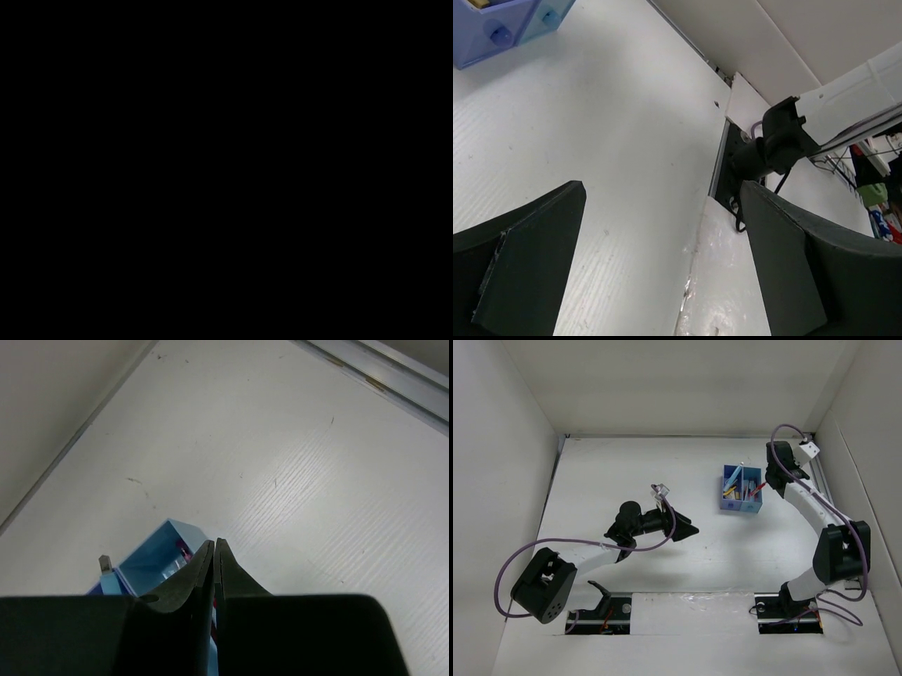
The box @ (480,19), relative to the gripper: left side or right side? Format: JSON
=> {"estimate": "left"}
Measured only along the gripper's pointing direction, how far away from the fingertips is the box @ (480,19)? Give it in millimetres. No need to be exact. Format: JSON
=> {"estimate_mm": 158}
